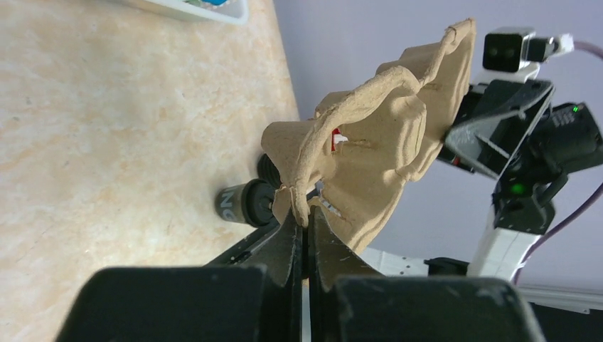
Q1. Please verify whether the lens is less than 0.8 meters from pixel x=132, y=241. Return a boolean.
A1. true

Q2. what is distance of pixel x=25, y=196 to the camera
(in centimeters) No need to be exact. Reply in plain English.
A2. The z-distance from the camera to pixel x=25, y=196 is 35 centimeters.

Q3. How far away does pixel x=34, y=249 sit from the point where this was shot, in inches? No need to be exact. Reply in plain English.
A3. The estimated depth of pixel x=34, y=249 from the camera is 14 inches.

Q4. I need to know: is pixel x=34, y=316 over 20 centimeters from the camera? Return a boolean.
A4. true

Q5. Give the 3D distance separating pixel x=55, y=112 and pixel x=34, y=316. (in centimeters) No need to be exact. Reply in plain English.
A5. The segment joining pixel x=55, y=112 and pixel x=34, y=316 has a length of 24 centimeters.

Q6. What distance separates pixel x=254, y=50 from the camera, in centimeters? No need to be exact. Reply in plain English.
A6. Pixel x=254, y=50 has a depth from the camera of 74 centimeters.

